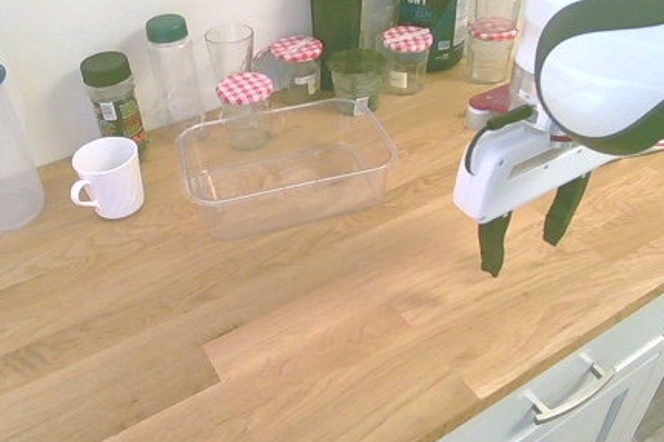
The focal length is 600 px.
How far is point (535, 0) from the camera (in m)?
0.460
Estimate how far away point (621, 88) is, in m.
0.339
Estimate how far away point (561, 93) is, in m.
0.369
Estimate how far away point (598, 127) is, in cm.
36.0
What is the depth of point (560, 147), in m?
0.532
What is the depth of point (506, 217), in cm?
55.4
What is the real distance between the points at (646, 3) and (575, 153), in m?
0.241
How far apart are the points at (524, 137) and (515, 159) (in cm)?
1.9
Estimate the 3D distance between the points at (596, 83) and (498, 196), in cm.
18.3
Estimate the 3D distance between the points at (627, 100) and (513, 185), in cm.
18.8
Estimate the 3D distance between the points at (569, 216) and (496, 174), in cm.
16.8
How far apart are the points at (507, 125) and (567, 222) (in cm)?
18.7
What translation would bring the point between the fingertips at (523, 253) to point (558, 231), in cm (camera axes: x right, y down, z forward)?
3.8, -2.2, 0.1
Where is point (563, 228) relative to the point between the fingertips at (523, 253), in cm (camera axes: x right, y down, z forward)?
3.9, -2.6, -0.6
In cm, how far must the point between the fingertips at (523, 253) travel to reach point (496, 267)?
5.2
